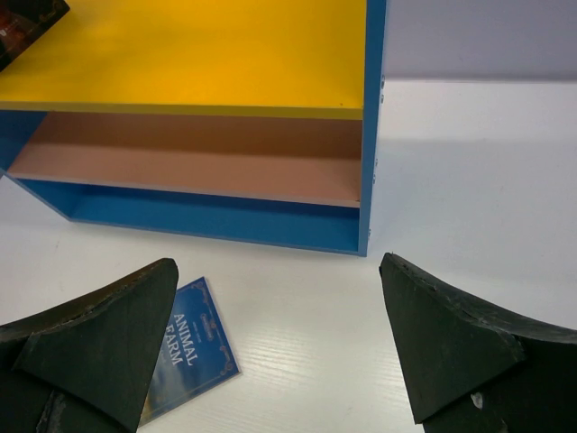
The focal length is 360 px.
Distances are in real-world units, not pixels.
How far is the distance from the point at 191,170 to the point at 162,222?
16.4cm

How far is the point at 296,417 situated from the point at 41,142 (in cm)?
50.7

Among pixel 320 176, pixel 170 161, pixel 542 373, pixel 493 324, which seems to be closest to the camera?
pixel 542 373

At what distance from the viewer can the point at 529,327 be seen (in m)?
0.074

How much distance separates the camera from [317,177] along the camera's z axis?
1.312 ft

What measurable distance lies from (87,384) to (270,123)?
1.321 feet

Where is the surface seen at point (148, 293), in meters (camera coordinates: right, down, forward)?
(-0.047, 0.025, 0.119)

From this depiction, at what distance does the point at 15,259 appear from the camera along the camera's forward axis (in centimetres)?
58.2

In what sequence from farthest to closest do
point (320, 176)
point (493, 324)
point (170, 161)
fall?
point (170, 161), point (320, 176), point (493, 324)

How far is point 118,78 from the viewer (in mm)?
330

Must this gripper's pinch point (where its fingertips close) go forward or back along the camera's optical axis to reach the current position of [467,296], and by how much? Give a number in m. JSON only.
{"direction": "back", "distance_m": 0.052}

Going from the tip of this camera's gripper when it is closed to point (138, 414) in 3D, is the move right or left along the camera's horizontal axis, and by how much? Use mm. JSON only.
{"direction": "left", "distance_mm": 43}

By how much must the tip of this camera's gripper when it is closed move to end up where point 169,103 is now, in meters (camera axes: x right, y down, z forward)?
(-0.098, -0.118, 0.152)

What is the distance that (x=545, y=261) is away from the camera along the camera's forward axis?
0.451m

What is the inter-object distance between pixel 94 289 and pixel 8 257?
0.187m

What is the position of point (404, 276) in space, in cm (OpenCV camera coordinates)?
(3.8, 1.9, 12.0)

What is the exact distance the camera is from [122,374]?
10.0 cm

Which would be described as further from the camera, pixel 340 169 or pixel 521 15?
pixel 521 15

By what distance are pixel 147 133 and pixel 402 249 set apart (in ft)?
1.256

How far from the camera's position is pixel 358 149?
1.341ft

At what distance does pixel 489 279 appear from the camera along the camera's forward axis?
17.77 inches

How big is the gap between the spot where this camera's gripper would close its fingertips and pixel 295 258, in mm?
361

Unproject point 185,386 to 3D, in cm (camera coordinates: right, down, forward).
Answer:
(-12.9, 20.6, 43.6)

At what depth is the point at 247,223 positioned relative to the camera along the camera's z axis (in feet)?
1.768

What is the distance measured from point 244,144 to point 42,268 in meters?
0.399

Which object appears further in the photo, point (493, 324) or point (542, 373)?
point (493, 324)

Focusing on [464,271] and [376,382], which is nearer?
[376,382]
